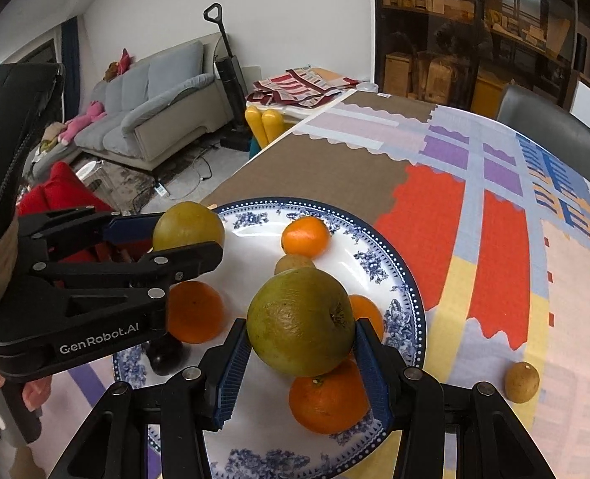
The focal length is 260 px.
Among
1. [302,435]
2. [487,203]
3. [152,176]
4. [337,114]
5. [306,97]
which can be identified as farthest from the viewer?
[152,176]

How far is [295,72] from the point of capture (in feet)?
4.08

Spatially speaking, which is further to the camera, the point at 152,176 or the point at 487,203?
the point at 152,176

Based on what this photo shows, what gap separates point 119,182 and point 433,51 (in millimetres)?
2355

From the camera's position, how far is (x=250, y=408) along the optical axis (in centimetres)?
12.4

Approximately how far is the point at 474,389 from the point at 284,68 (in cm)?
182.2

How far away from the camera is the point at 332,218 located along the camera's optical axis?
206 mm

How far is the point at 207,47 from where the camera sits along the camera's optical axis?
1446 millimetres

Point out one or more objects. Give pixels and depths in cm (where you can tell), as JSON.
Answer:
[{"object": "orange", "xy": [325, 400], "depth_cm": 9.9}, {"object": "lone small brown fruit", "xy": [522, 381]}]

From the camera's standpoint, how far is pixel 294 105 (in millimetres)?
1038

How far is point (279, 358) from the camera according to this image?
0.303 feet

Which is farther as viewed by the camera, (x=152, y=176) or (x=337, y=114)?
(x=152, y=176)

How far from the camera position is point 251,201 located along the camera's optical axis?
0.23 metres

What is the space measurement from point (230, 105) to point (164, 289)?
1890 mm

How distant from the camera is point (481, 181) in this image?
24.8 centimetres

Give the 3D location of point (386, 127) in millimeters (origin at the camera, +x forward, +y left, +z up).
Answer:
(342, -133, 169)

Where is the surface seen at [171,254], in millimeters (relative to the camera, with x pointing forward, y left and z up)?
(121, 63, -7)
